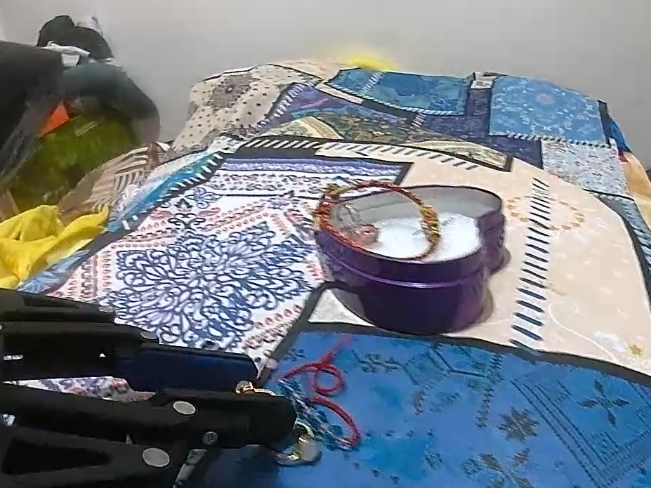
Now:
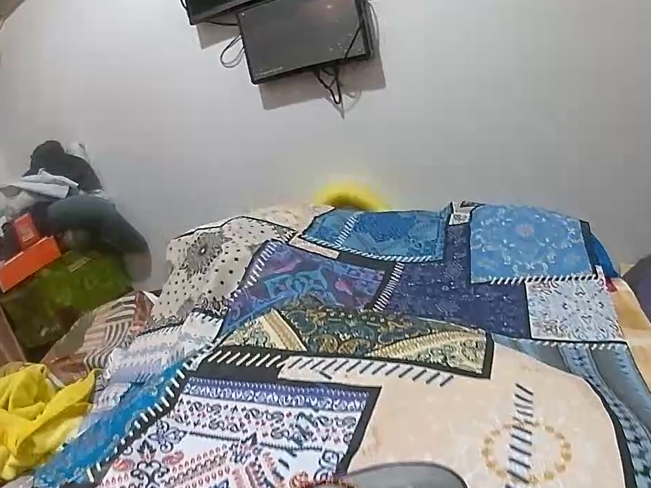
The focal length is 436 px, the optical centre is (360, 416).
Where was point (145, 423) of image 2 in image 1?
[182, 187]
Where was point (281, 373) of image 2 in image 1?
[319, 152]
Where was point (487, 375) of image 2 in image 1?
[507, 169]
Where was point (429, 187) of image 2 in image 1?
[450, 68]
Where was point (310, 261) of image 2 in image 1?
[336, 101]
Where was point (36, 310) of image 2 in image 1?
[38, 179]
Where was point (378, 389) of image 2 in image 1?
[410, 164]
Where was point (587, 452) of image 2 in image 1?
[598, 221]
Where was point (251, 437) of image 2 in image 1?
[289, 192]
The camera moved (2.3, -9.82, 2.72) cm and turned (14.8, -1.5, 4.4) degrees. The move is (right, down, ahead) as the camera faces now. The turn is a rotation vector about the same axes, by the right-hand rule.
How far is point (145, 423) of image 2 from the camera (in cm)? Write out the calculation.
In image 1: (182, 187)
Lens distortion: too large to triangulate
Estimated depth ≈ 31.9 cm
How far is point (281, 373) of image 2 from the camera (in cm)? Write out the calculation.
In image 1: (319, 152)
Lens distortion: too large to triangulate
Estimated depth ≈ 34.2 cm
